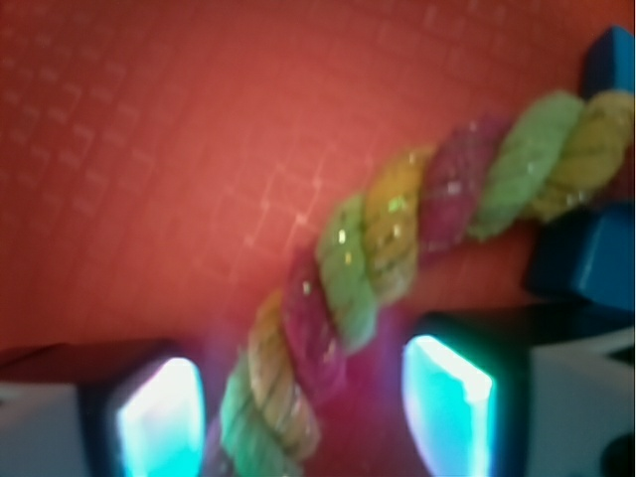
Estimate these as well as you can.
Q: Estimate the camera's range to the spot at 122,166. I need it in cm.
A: 9.0
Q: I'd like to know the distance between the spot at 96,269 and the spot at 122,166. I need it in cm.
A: 3.0
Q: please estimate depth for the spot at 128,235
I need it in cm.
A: 9.0
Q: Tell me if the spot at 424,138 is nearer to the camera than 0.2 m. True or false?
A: true
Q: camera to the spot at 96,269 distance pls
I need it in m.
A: 0.090
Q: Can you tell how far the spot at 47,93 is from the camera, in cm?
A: 9.2
